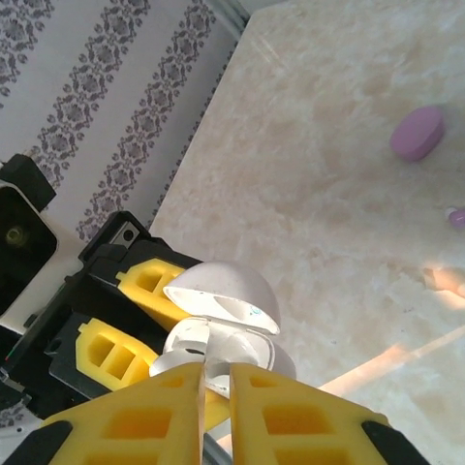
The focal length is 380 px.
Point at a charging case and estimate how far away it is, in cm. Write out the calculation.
Position in the image: (231, 302)
Opposite edges: (218, 392), (240, 264)
Apparent size = √((240 - 218)² + (392 - 264)²) = 130 px
True size ≈ 4.2 cm
Depth = focal length · true size / apparent size = 380 · 4.2 / 130 = 12.3 cm
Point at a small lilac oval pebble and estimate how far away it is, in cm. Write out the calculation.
Position in the image: (418, 133)
Opposite edges: (399, 154), (439, 110)
Apparent size = √((439 - 399)² + (154 - 110)²) = 59 px
True size ≈ 6.0 cm
Depth = focal length · true size / apparent size = 380 · 6.0 / 59 = 38.6 cm
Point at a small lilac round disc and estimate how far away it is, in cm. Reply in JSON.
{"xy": [463, 217], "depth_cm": 36.2}
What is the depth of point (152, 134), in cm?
77.5
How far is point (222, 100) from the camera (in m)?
0.736
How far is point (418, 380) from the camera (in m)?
0.347
